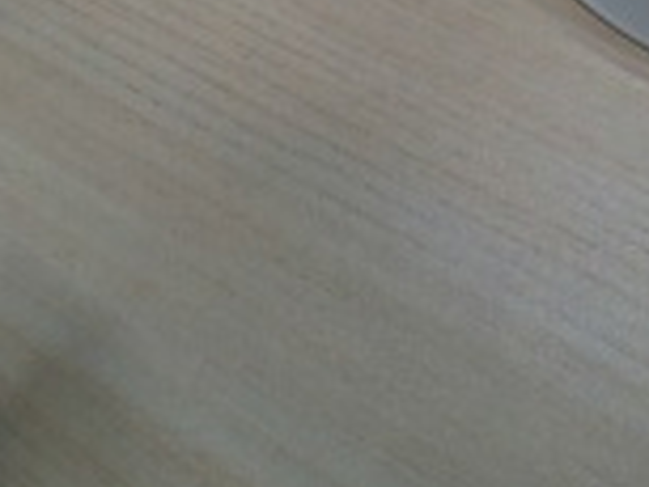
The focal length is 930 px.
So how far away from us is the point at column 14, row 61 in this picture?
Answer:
About 11.7 cm.
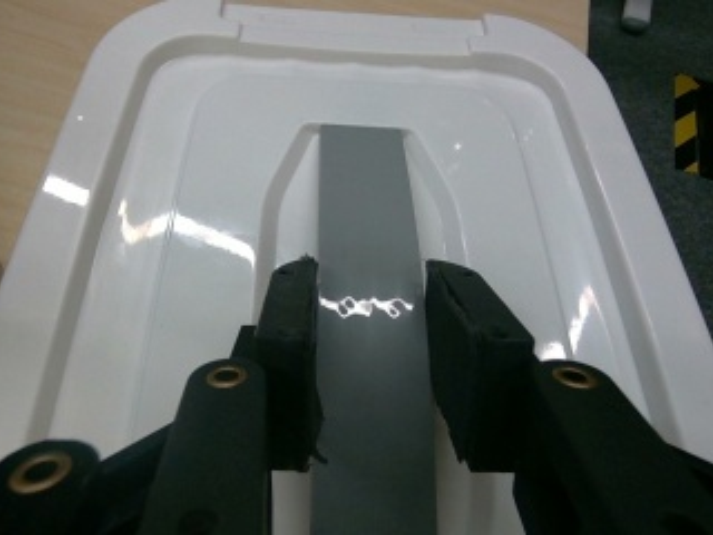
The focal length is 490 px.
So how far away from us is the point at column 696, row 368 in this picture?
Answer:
About 15.0 cm.
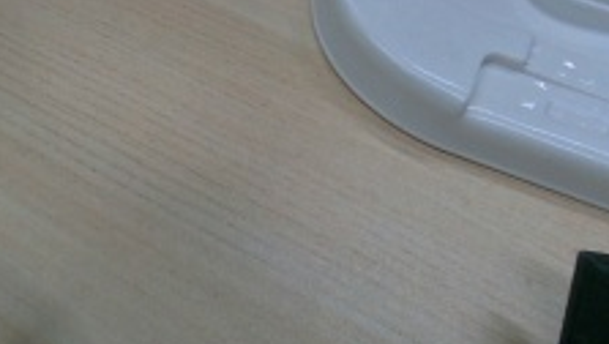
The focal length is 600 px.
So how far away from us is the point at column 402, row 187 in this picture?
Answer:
About 11.6 cm.
